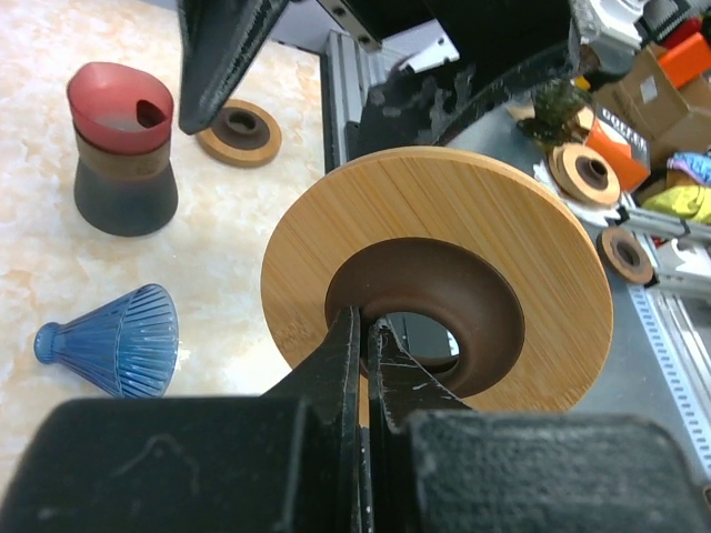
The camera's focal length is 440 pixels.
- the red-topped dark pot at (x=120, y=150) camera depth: 13 inches
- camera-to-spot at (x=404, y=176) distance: 5 inches
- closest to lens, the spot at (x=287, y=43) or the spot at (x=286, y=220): the spot at (x=286, y=220)
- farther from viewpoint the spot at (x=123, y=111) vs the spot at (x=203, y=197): the spot at (x=203, y=197)
